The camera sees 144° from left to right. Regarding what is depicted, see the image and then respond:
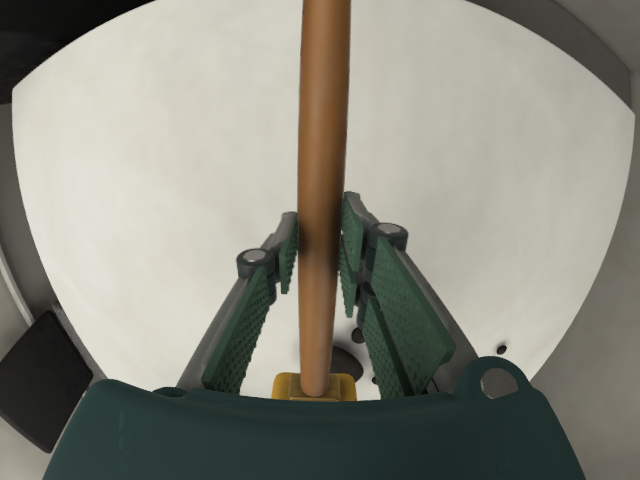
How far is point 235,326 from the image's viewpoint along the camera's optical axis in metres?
0.082

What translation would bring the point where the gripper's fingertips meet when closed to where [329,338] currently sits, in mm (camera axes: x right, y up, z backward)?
(9, -87, -40)

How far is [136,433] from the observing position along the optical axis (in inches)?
1.06

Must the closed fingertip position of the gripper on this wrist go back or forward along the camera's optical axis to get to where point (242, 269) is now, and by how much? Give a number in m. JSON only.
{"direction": "back", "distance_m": 0.057}

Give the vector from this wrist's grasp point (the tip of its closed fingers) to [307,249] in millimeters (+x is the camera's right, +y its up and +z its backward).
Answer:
(-8, -6, 2)

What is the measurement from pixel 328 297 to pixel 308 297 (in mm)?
15

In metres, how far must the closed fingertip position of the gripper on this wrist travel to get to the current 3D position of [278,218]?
0.245

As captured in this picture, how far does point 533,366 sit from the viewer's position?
66.2cm

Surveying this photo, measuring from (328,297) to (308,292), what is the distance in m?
0.016

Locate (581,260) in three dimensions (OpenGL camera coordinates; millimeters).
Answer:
(758, -59, -454)

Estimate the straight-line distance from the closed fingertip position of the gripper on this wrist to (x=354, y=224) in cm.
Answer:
5.0

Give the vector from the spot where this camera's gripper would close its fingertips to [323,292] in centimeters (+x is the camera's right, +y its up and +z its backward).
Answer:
(0.3, -3.8, -1.2)

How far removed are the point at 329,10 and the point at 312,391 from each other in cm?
33.3

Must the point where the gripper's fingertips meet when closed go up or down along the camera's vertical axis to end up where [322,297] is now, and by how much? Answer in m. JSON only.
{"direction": "down", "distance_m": 0.043}

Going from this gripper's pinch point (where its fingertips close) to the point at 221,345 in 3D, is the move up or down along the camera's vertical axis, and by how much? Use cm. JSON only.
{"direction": "down", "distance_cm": 3.3}

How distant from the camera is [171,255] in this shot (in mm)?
440

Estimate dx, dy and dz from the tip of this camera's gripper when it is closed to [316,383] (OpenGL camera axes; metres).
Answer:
(-0.003, -0.150, -0.062)

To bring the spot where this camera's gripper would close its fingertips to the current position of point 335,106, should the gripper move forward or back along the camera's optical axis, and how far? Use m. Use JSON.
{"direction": "back", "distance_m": 0.041}

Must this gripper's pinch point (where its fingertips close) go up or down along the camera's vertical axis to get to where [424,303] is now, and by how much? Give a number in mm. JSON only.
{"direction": "down", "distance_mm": 18}

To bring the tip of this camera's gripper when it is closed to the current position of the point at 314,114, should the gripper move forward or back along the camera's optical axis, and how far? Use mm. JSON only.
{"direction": "back", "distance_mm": 39}
